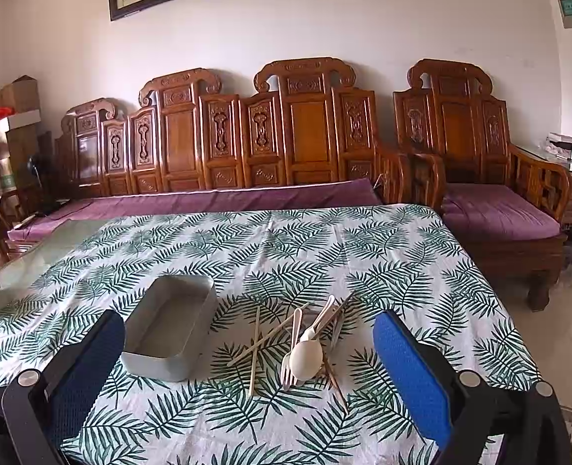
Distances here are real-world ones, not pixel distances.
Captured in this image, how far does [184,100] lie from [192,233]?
104.1cm

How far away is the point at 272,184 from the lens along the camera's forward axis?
1587 millimetres

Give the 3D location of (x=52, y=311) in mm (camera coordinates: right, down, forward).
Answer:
(-515, 182, 524)

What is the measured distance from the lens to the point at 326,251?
71.1 centimetres

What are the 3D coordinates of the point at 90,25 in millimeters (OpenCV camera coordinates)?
(-1242, -1388, 1375)

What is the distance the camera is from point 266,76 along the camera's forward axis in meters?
1.450

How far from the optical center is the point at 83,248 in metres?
0.807

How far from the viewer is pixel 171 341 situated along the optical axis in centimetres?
46.8

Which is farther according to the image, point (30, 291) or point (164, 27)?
point (164, 27)

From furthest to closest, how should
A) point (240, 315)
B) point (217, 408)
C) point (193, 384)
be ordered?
point (240, 315), point (193, 384), point (217, 408)

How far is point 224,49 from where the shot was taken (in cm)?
143.6

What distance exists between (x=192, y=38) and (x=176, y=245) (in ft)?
4.288

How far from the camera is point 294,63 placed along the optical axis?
1410 mm

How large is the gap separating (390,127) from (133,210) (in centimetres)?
140.6

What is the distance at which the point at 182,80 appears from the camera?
4.895 ft

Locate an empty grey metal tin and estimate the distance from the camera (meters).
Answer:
(156, 365), 0.373 meters

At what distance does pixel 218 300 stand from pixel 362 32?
1.494 m
